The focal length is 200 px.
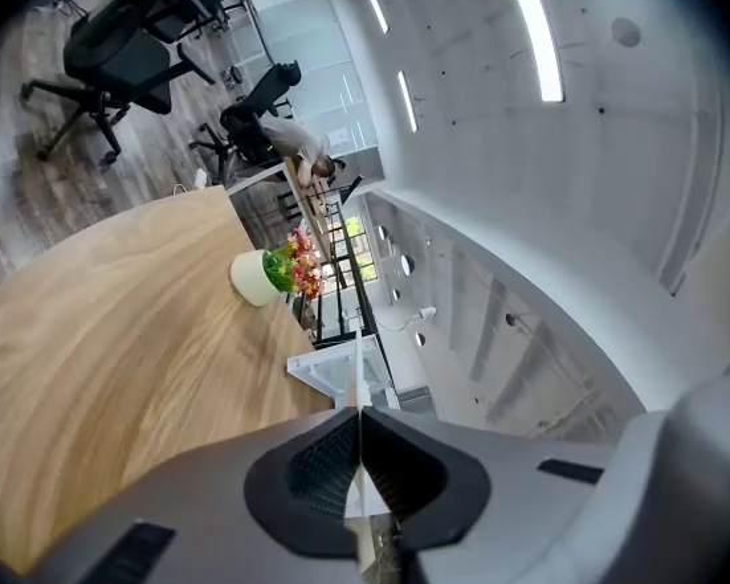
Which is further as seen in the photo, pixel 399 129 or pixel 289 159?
pixel 399 129

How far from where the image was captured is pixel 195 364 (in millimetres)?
229

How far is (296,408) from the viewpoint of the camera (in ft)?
1.52

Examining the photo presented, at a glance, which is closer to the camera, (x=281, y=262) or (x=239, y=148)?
(x=281, y=262)

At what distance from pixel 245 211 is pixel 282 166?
91.8 cm

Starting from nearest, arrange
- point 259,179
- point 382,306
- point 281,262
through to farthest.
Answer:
point 281,262, point 259,179, point 382,306

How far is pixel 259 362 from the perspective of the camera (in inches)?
15.30

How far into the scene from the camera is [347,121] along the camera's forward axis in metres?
3.92

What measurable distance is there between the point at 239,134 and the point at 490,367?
6192mm

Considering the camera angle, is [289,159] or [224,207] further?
[289,159]

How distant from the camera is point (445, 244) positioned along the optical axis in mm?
5156

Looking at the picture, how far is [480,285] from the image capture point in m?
4.29

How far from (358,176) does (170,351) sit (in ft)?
5.98

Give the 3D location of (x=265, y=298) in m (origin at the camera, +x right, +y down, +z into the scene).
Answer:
(-0.226, 0.013, 0.428)

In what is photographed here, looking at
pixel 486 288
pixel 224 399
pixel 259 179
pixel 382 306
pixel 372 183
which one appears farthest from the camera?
pixel 382 306

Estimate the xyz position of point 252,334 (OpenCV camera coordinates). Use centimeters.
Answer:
(-24.8, 9.1, 39.9)

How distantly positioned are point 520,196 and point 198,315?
3.68 metres

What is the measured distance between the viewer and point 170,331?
20.5cm

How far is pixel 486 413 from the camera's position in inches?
189.26

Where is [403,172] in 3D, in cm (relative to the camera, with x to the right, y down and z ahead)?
(98.3, -302.5, 472.1)

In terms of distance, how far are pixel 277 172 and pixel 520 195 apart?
10.451 feet

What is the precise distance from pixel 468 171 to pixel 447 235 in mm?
2283

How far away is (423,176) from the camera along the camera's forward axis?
189.71 inches
